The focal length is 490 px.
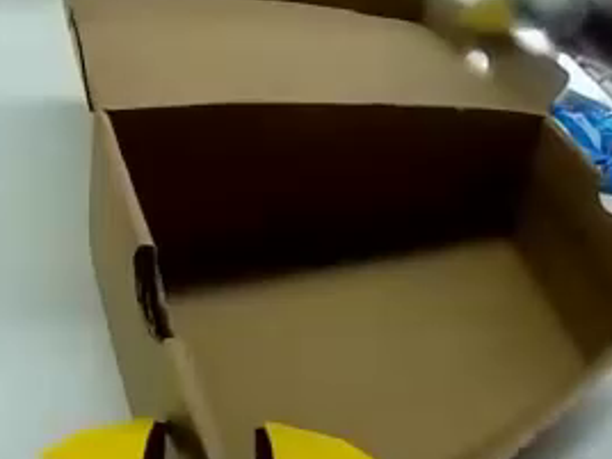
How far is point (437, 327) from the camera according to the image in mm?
242

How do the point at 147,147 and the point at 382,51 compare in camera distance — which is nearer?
the point at 147,147

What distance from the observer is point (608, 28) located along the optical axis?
0.258 meters

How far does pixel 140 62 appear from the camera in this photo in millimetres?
191

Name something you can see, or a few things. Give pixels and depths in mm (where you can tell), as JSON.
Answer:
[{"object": "blue packet", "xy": [594, 151]}, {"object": "shoe box", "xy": [373, 293], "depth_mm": 244}, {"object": "lid", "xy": [259, 30], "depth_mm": 252}]

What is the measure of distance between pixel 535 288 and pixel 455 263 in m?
0.067

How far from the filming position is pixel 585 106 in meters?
0.524

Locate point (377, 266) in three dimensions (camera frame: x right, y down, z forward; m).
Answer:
(0.039, 0.020, 0.258)

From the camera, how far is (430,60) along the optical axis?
30.1 centimetres

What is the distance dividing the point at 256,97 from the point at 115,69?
0.061m

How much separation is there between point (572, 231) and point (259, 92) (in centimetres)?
21.7

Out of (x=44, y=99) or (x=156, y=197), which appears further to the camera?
(x=44, y=99)

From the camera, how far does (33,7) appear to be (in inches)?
14.11

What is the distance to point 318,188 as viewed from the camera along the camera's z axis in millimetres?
228

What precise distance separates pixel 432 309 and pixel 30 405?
0.199 meters

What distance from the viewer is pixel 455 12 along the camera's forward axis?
1.130 feet

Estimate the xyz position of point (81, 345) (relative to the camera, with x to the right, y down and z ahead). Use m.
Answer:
(-0.094, 0.052, 0.186)

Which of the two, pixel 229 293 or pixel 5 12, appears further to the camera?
pixel 5 12
